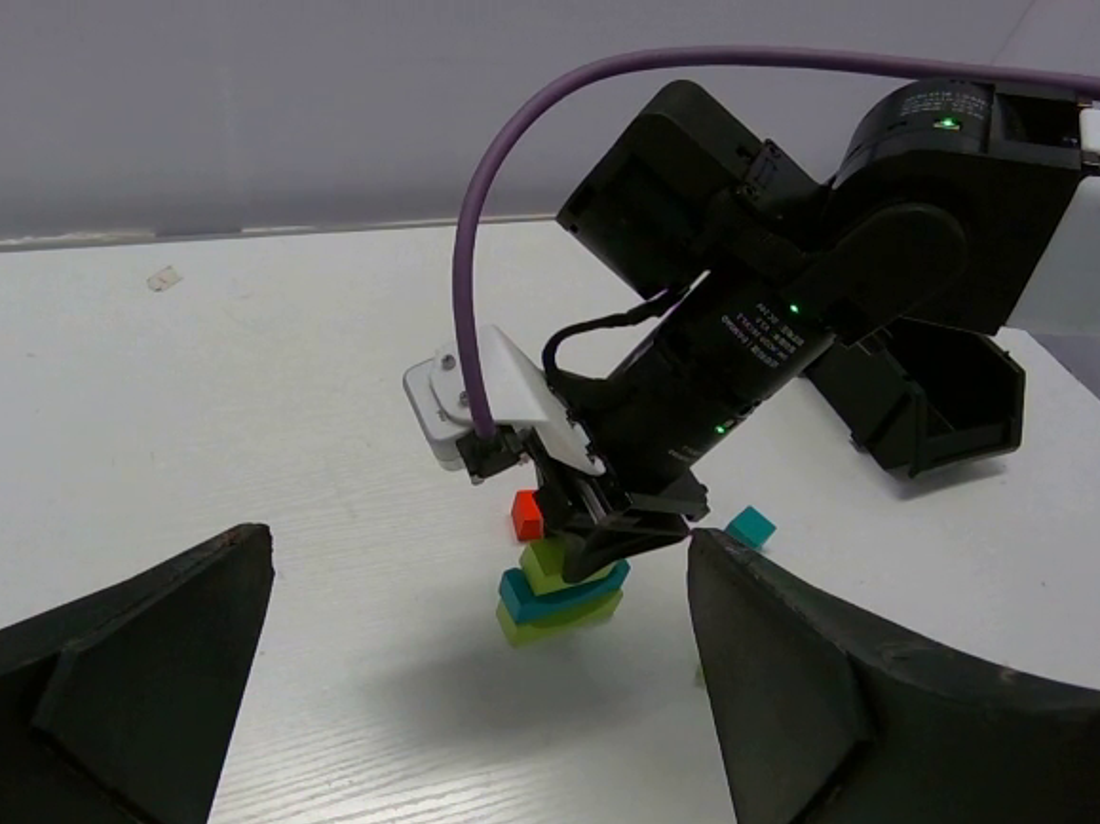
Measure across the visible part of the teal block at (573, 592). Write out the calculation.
Real size ≈ 7.6 cm
Edges: (500, 597), (618, 589)
Size in pixels = √((618 - 500)² + (597 - 589)²) = 118 px
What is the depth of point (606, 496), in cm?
32.3
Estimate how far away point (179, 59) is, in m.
0.583
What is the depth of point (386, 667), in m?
0.444
